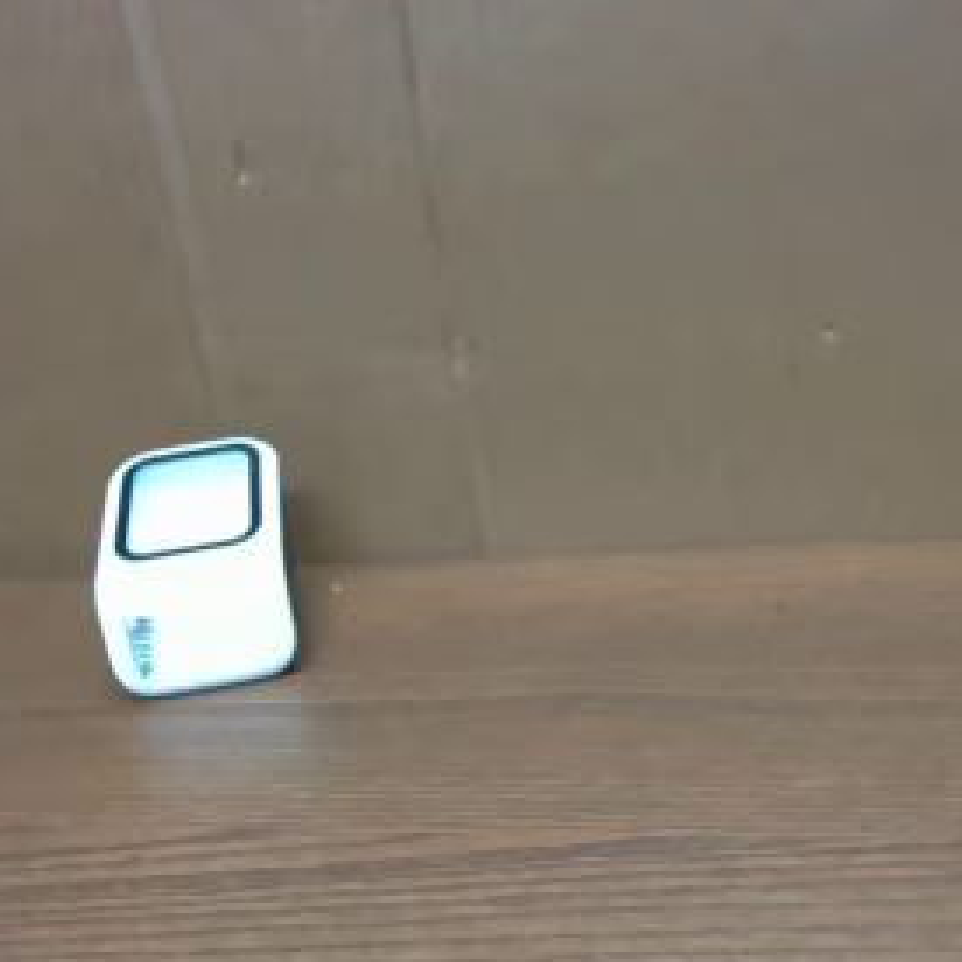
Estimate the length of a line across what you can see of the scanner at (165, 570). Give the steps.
Actual span: about 9.1 cm
Edge pixels: (96, 579), (287, 557)
Span in the image = sqrt((287 - 96)^2 + (579 - 557)^2) = 192 px
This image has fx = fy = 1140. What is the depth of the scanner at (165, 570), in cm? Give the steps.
Distance = focal length * actual span / span in the image = 1140 * 9.1 / 192 = 54.0 cm
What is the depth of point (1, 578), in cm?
74.2
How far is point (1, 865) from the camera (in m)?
0.442
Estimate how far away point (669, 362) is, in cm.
59.2
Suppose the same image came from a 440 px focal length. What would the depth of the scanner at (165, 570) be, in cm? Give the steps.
Distance = focal length * actual span / span in the image = 440 * 9.1 / 192 = 20.9 cm
